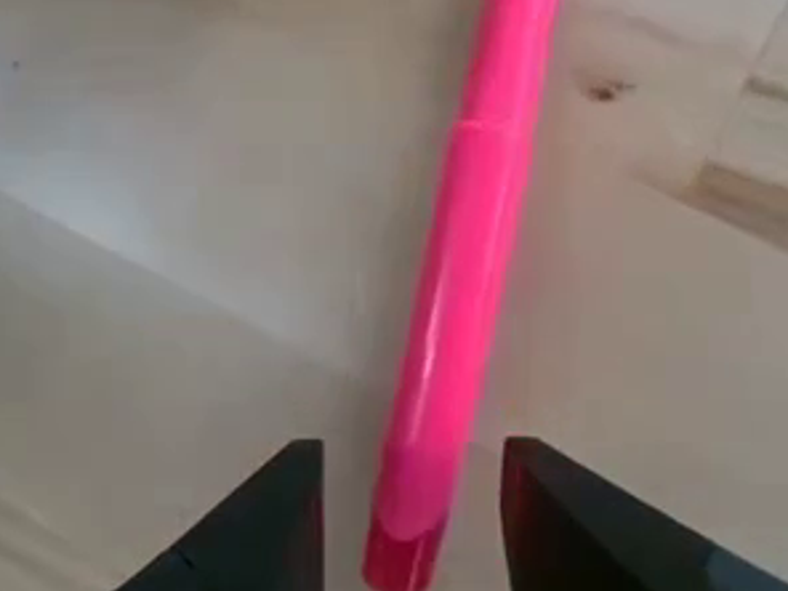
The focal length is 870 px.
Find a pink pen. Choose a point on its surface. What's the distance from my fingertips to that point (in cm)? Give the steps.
Where the fingertips would meet: pixel (425, 471), depth ≈ 10.9 cm
Pink pen: pixel (472, 235), depth ≈ 11.7 cm
Forward = object depth - fingertip depth = 11.7 - 10.9 = 0.8 cm
Right of the fingertips ≈ 0.7 cm
Down from the fingertips ≈ -3.0 cm
Total distance = √(forward² + right² + down²) = √(0.8² + 0.7² + (-3.0)²) = 3.2 cm
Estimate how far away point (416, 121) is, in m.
0.130
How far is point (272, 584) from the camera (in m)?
0.067
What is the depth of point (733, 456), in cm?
12.2
